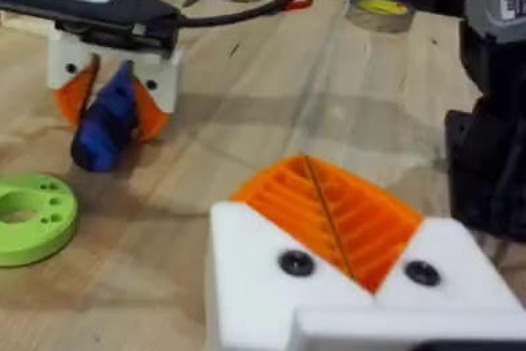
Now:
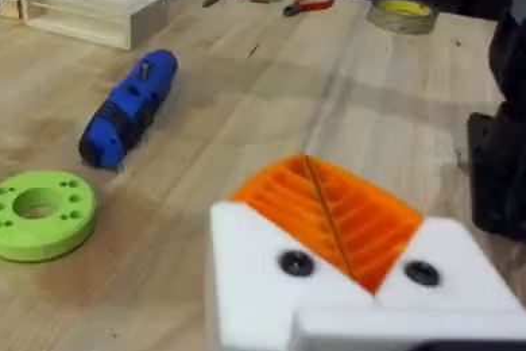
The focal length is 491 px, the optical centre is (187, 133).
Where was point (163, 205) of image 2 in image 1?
[145, 207]
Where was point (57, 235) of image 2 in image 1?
[37, 239]
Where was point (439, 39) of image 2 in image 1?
[416, 38]
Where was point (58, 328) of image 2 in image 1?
[40, 334]
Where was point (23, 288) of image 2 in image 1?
[3, 293]
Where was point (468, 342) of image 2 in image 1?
on the gripper
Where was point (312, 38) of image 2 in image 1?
[292, 37]
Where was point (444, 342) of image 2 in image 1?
on the gripper
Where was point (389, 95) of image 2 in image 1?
[368, 93]
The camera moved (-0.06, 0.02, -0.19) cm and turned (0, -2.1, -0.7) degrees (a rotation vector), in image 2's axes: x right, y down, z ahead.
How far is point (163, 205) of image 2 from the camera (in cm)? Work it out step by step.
Match in image 1: (145, 207)
Lens distortion: small
Corrected for the turn = (145, 207) rotated by (0, 2.1, 0.7) degrees = (162, 206)
Disparity in x = 162 - 163 = -1 px, too small to triangulate
Depth by eye ≈ 41.6 cm
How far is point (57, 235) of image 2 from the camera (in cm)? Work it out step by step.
Match in image 1: (37, 239)
Lens distortion: small
Corrected for the turn = (37, 239) rotated by (0, 2.1, 0.7) degrees = (55, 236)
Disparity in x = 55 - 57 = -2 px, too small to triangulate
Depth by eye ≈ 35.5 cm
